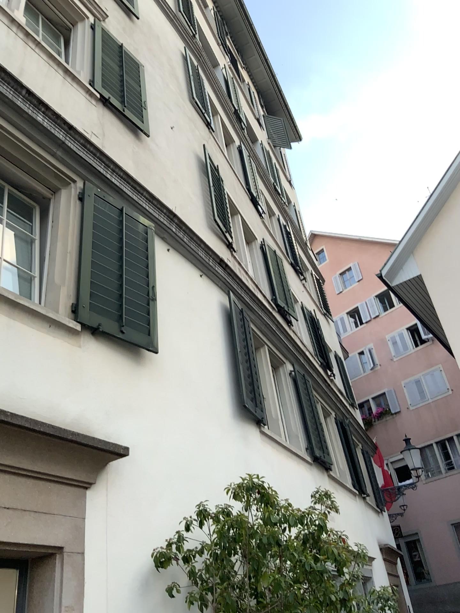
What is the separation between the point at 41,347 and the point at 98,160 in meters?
1.93

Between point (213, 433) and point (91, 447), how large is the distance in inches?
68.3

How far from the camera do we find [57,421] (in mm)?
3037

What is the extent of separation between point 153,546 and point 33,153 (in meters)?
2.96

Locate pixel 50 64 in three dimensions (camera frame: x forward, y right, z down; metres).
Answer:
(4.56, -1.60, -2.13)

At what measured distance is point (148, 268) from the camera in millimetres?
4473

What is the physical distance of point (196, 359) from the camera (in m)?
4.78

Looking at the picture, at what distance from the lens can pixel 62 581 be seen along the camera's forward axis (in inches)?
106

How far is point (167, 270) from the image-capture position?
487 cm

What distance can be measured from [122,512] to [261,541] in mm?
887

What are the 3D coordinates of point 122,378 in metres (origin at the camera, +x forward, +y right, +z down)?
(3.72, -0.79, 0.53)

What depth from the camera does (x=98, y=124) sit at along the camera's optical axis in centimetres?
484

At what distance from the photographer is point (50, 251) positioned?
3.82 meters

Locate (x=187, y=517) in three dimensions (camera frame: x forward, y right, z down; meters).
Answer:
(3.73, -0.32, 1.54)

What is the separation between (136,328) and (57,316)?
0.68 metres

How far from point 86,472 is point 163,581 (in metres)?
0.90

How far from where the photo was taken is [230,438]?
491 cm

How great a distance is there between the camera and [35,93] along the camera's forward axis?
4137 mm
